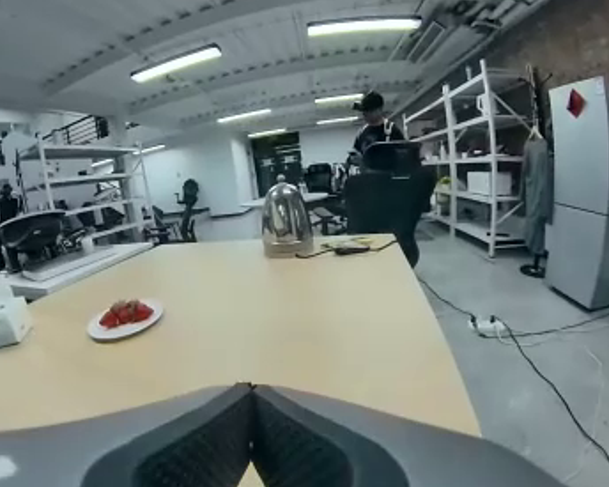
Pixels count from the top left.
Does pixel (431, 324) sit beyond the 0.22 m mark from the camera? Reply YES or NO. YES.
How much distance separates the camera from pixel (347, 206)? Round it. 1.4 m.
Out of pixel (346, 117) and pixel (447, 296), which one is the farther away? Pixel (346, 117).
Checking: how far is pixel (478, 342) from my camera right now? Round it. 1.4 m.
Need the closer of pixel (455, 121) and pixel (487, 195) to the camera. Pixel (487, 195).
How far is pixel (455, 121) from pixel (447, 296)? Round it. 2.8 m.
